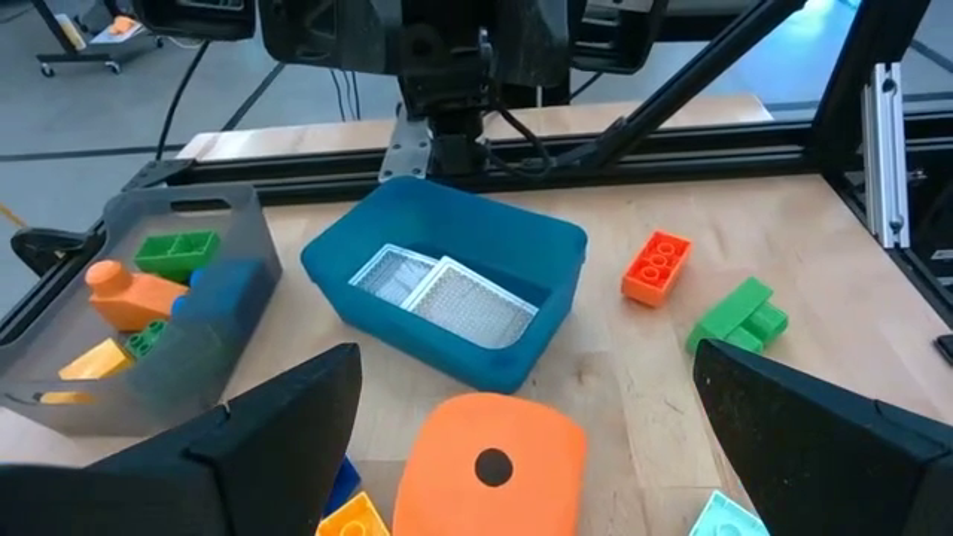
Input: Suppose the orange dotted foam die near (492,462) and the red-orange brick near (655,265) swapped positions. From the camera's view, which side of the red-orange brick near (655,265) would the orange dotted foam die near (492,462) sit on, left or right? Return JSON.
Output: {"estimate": "right"}
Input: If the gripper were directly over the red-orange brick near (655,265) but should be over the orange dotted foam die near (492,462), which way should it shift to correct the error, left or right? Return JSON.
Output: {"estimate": "left"}
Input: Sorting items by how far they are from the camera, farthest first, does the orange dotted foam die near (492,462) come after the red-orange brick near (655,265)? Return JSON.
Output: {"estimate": "yes"}
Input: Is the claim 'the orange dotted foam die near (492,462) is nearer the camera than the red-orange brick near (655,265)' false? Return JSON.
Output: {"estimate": "no"}
